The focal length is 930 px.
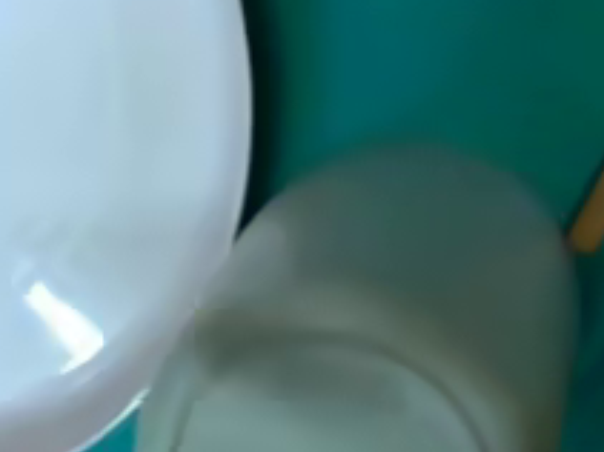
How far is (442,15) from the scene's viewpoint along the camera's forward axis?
194 millimetres

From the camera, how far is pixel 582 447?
195 millimetres

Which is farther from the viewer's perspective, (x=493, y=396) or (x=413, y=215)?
(x=413, y=215)

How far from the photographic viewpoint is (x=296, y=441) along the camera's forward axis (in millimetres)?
124

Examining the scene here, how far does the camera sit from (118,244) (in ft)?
0.710

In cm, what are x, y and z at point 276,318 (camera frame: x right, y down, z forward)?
(-0.3, 1.2, 12.6)

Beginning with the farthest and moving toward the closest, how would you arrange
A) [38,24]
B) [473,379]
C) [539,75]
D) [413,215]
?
[38,24] > [539,75] > [413,215] > [473,379]

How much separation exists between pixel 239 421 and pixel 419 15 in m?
0.104

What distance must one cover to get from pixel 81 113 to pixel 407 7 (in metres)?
0.078

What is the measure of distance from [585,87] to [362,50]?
4.8cm

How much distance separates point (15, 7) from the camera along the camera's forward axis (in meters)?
0.215

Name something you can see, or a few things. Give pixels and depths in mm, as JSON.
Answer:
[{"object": "small white cup", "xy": [350, 424], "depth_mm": 123}]

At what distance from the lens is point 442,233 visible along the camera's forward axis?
0.505 feet

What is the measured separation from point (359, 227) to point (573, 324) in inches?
2.25

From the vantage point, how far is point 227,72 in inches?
7.58

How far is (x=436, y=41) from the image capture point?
19.5 cm

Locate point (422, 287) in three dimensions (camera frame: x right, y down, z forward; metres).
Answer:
(0.017, 0.009, 0.132)

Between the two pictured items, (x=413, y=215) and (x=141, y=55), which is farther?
(x=141, y=55)
